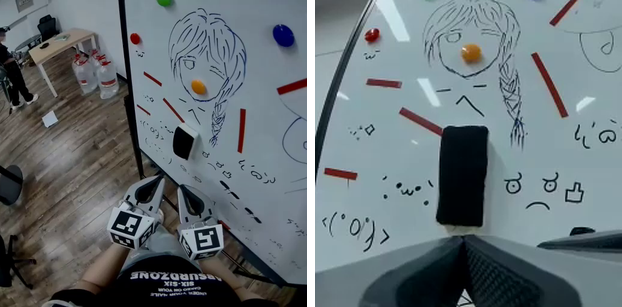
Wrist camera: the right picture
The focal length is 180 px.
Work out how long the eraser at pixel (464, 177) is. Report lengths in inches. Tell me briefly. End to end, the eraser at pixel (464, 177) spans about 4 in.
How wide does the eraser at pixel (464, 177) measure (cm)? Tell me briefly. From the image, the width of the eraser at pixel (464, 177) is estimated at 5 cm.
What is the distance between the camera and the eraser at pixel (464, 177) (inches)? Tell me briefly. Measured from the camera, the eraser at pixel (464, 177) is 8 in away.
